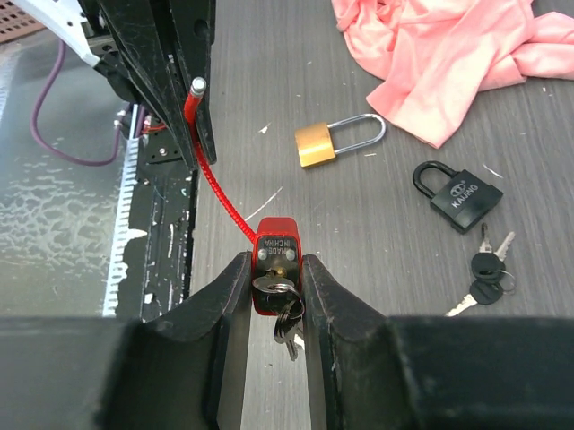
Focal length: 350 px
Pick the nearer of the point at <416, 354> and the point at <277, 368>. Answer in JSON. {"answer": "point at <416, 354>"}
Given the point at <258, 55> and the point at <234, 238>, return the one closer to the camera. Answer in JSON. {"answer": "point at <234, 238>"}
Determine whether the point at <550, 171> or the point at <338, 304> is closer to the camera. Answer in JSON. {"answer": "point at <338, 304>"}
